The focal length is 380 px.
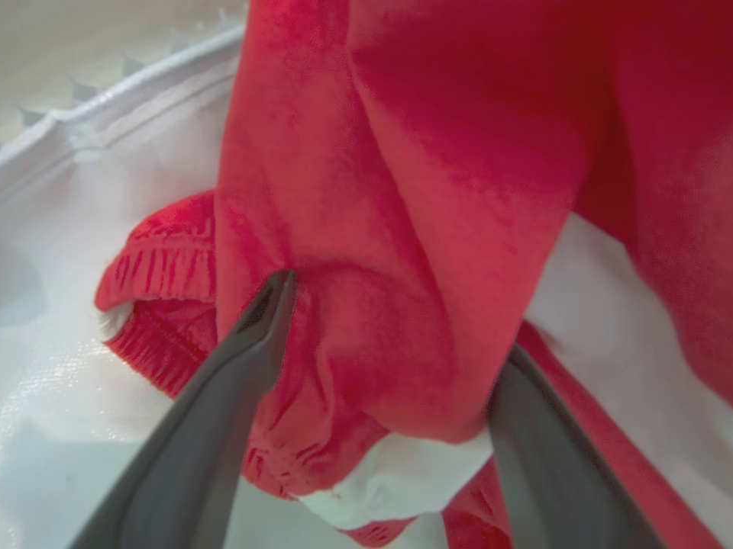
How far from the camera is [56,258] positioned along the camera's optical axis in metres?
0.102

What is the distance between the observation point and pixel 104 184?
10.1 centimetres

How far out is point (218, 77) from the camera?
0.098 metres

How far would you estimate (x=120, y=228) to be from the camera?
0.366ft

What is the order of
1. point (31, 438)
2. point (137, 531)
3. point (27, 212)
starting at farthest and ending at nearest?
point (31, 438)
point (27, 212)
point (137, 531)

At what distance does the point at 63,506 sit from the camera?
12.0 cm

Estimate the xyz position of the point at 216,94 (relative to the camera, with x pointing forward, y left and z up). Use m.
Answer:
(0.102, 0.042, 0.051)

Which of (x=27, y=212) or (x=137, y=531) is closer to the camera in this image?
(x=137, y=531)

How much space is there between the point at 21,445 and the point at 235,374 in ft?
0.338

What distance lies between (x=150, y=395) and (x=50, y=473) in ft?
0.127

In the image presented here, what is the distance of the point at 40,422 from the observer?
0.118 metres

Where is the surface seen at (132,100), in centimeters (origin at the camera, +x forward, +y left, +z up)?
(9.0, 5.9, 4.4)

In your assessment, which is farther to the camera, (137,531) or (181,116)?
(181,116)

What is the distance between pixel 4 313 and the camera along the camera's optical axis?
98 mm

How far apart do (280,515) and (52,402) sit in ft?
0.286

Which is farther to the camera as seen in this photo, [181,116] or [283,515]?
[283,515]

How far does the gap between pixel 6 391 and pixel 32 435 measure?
18mm

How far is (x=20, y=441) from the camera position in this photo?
11.5cm

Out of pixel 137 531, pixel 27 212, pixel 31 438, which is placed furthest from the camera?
pixel 31 438

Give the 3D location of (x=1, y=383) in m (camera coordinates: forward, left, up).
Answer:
(0.108, 0.111, -0.033)

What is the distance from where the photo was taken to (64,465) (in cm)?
12.1

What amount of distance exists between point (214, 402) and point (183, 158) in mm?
78

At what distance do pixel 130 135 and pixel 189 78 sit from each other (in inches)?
0.87
